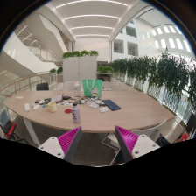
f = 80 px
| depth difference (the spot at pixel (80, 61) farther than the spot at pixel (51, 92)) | 5.8 feet. |
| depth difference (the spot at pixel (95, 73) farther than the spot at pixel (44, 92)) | 6.6 feet. |
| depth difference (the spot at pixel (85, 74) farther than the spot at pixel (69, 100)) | 7.6 feet. |
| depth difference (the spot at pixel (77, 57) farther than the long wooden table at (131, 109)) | 7.3 feet. |
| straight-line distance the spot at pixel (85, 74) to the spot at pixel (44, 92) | 7.4 feet. |
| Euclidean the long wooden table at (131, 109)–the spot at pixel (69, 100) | 2.7 feet. |
